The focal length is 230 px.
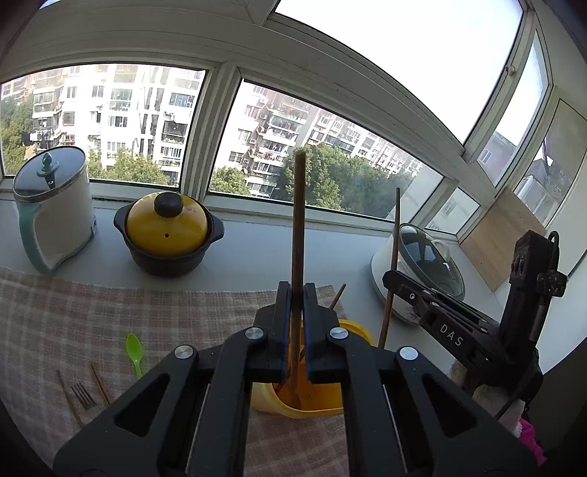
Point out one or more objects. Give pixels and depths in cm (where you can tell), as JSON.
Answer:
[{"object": "green spoon", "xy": [134, 349], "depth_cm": 21.9}, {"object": "fork", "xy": [83, 396]}, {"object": "wooden chopstick", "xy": [298, 220]}, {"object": "lidded kettle", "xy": [55, 206]}, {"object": "yellow bin", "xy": [352, 328]}, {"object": "yellow-lidded pot", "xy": [167, 231], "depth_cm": 30.4}]

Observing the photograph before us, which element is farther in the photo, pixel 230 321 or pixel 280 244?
pixel 280 244

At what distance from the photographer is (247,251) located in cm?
48.1

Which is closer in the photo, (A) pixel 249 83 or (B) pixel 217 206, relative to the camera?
(A) pixel 249 83

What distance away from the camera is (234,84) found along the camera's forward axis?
13.29 inches

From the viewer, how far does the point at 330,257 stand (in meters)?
0.58

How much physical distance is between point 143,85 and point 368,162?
607 millimetres

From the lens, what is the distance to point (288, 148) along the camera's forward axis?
512 millimetres

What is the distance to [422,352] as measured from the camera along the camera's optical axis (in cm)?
44.9

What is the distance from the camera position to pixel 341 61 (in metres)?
0.36

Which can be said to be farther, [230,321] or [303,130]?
[303,130]

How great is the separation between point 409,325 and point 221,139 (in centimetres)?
64.4

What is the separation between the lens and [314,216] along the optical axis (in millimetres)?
665

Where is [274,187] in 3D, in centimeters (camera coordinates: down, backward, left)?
(-11.6, -58.6, 5.3)

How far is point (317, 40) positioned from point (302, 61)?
0.276 feet

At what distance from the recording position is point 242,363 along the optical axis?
63mm

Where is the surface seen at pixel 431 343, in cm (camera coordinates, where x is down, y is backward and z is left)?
(30.8, -48.1, -37.6)
